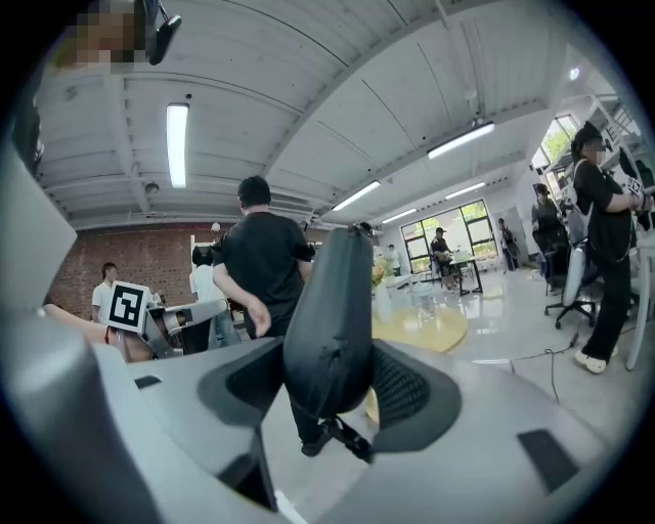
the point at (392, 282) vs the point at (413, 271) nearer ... The point at (392, 282).
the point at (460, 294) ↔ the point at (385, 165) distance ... 10.8 ft.
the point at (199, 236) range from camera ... 8.3 ft.
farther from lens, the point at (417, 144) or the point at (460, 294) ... The point at (460, 294).
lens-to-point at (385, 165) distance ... 9.0 ft.
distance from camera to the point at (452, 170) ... 9.8 ft.
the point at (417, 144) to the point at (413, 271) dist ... 15.2 ft.
